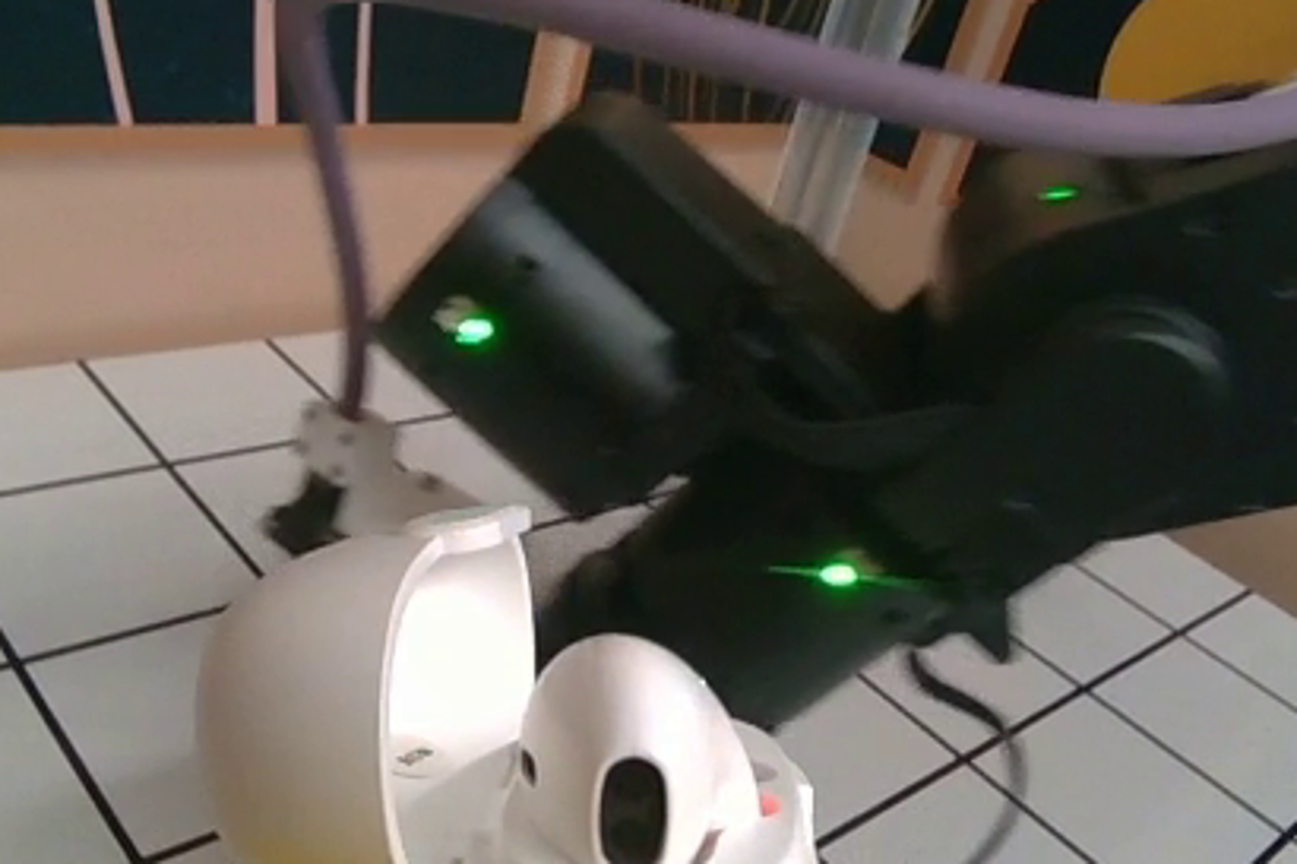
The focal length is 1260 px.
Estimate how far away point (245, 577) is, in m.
0.495
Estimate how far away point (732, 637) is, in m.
0.251
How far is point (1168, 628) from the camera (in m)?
0.638
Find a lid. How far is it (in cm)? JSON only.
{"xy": [368, 675], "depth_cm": 6.6}
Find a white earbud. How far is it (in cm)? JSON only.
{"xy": [637, 764], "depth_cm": 6.6}
